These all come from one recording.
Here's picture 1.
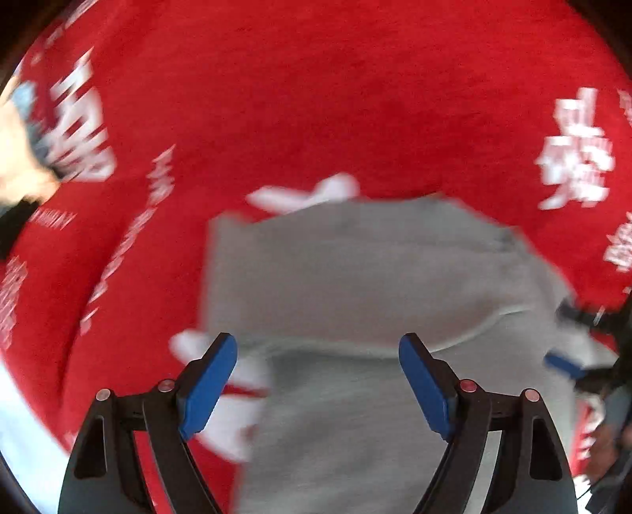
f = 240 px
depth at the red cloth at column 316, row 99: 201 millimeters.
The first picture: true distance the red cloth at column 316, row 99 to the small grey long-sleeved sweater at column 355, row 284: 186 millimeters.
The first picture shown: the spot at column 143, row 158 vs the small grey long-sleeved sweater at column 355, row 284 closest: The small grey long-sleeved sweater at column 355, row 284.
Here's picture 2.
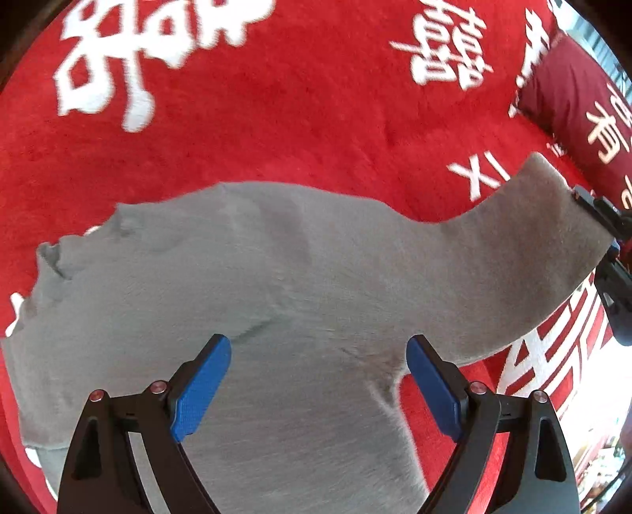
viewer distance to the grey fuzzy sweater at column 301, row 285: 152 millimeters.
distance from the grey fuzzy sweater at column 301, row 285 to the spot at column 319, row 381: 59 millimeters.
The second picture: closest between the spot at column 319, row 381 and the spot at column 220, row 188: The spot at column 319, row 381.
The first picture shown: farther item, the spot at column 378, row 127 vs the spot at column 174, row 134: The spot at column 174, row 134.
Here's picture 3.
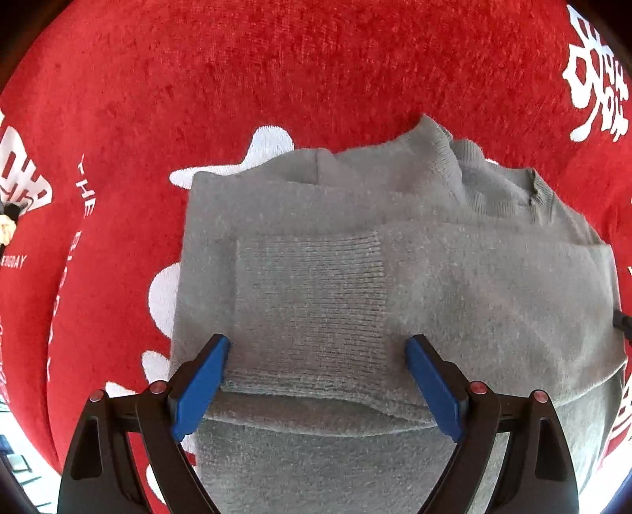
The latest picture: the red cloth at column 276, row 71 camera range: 127 millimeters.
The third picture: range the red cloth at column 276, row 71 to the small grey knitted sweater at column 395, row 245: 143 millimeters.
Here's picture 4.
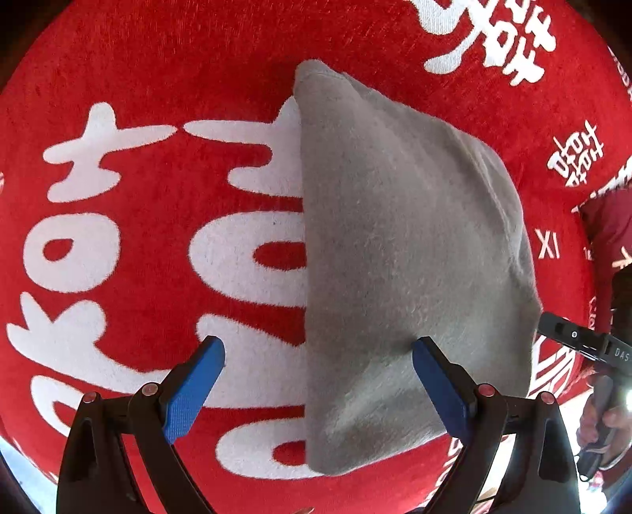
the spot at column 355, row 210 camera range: 125 millimeters.
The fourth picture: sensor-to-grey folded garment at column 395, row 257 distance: 124 millimeters.
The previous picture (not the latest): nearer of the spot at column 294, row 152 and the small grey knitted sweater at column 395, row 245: The small grey knitted sweater at column 395, row 245.
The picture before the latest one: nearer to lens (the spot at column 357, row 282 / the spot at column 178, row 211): The spot at column 357, row 282.
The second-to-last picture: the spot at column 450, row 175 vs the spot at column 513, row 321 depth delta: 34 millimeters.
